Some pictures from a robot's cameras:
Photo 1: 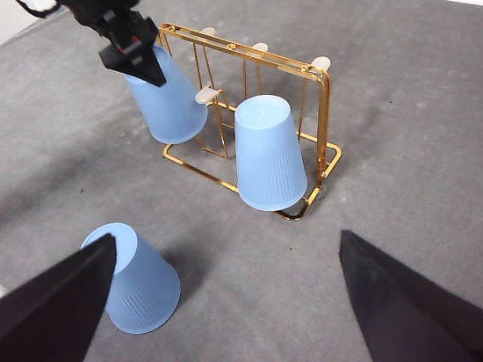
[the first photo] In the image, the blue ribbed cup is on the left.
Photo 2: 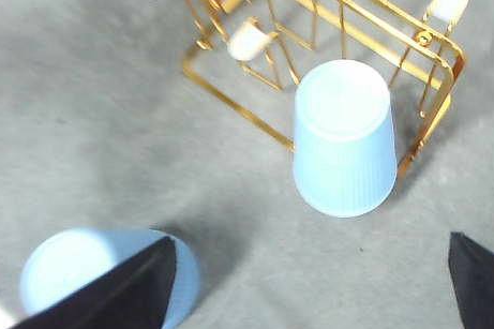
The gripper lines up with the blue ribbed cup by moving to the right.
